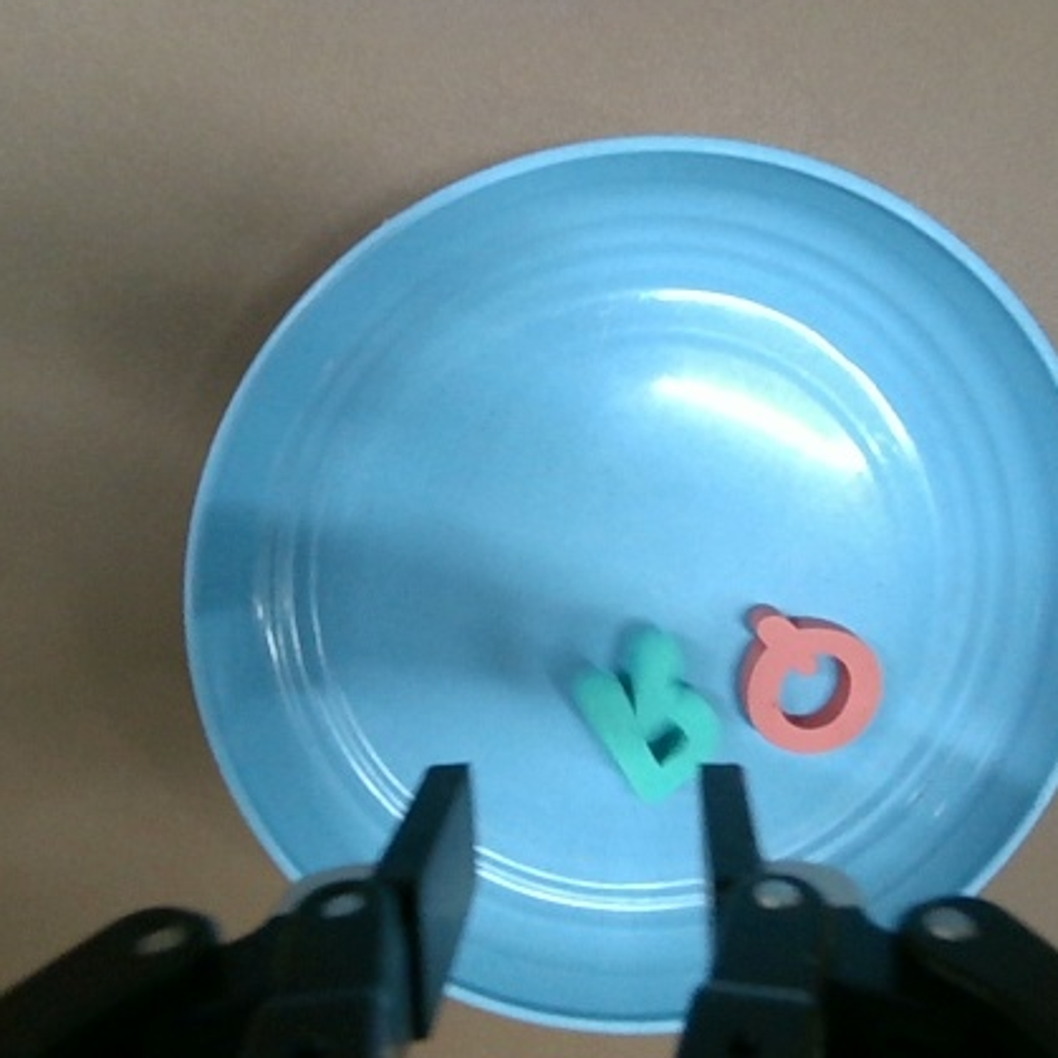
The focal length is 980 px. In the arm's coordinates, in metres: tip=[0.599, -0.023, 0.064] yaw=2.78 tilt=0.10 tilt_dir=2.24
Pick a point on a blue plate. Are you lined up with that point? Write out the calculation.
Blue plate: at (675, 382)
Spot straight below the gripper: (577, 671)
Error right in the picture ~ 0.023 m
Error up in the picture ~ 0.066 m
Picture right, in the arm's axes = (cos(yaw), sin(yaw)) = (cos(2.78), sin(2.78)) = (-0.935, 0.354)
Picture up, in the arm's axes = (-sin(yaw), cos(yaw)) = (-0.354, -0.935)
Move = error right * picture right + error up * picture up = 0.023 * (-0.935, 0.354) + 0.066 * (-0.354, -0.935) = (-0.045, -0.054) m
Goal = tip + move = (0.599, -0.023) + (-0.045, -0.054) = (0.554, -0.077) m
Length of the move = sqrt((-0.045)**2 + (-0.054)**2) = 0.070 m
Lined up (within 0.02 m)? 0.070 >= 0.02, so no
